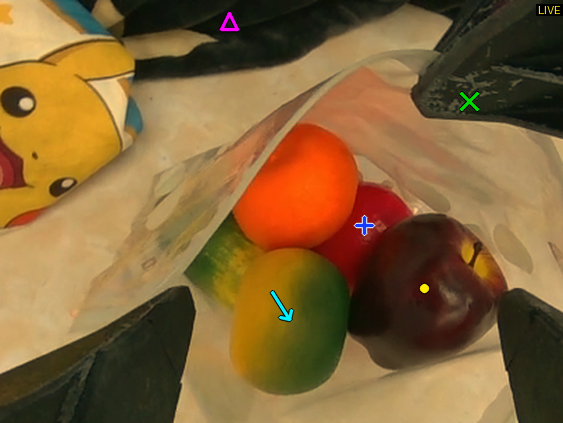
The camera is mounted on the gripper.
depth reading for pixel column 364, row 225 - 297 mm
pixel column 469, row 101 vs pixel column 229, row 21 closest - Pixel column 469, row 101
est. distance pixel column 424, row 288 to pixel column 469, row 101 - 119 mm
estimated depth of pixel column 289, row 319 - 261 mm
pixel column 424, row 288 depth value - 248 mm
